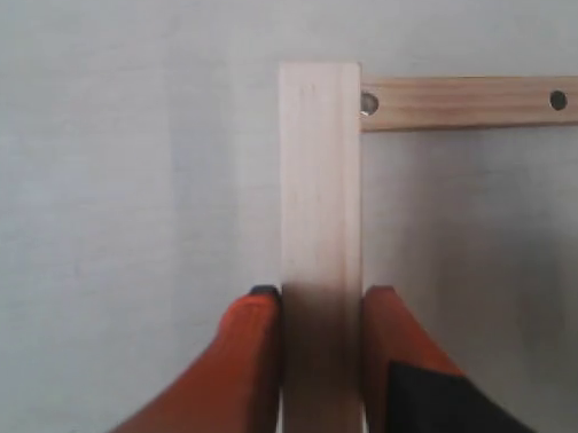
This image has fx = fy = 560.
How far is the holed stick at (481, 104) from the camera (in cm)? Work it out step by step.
True size ≈ 1.9 cm
Endpoints: (481, 77), (481, 127)
Size in the image = 127 - 77 = 50 px
Distance from the camera = focal length · true size / size in the image = 560 · 1.9 / 50 = 21.3 cm
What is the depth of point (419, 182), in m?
0.20
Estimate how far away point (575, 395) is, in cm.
20.8
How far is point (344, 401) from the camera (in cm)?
7.5
